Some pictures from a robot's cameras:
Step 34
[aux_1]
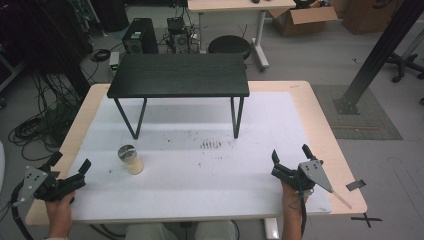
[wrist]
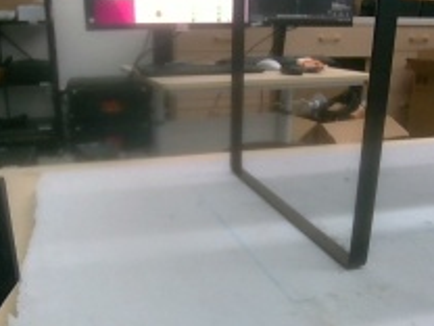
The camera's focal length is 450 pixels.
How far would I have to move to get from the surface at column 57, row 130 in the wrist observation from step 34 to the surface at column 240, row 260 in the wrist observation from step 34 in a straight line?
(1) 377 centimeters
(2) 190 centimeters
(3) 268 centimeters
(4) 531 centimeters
(3) 268 centimeters
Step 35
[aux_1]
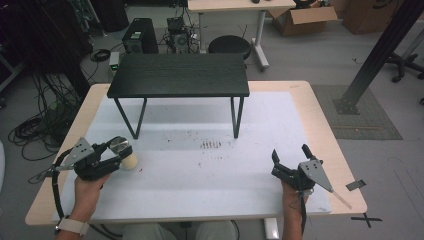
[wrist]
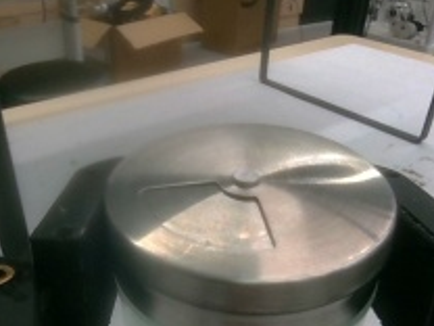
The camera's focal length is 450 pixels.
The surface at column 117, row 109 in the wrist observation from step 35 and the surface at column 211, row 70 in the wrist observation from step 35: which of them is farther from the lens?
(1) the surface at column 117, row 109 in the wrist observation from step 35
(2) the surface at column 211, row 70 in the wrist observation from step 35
(2) the surface at column 211, row 70 in the wrist observation from step 35
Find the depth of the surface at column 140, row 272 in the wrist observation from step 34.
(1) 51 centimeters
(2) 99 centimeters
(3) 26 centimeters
(3) 26 centimeters
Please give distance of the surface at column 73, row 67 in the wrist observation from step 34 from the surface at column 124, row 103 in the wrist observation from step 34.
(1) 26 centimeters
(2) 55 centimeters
(2) 55 centimeters
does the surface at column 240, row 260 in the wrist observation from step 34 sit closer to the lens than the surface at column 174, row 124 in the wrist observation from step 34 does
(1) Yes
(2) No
(1) Yes
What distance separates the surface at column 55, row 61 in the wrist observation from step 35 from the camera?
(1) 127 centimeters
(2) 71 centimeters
(1) 127 centimeters
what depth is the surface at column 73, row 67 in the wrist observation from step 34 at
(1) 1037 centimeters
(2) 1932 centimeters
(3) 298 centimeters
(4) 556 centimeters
(3) 298 centimeters
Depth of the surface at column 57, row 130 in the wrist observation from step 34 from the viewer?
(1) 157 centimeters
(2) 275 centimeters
(2) 275 centimeters
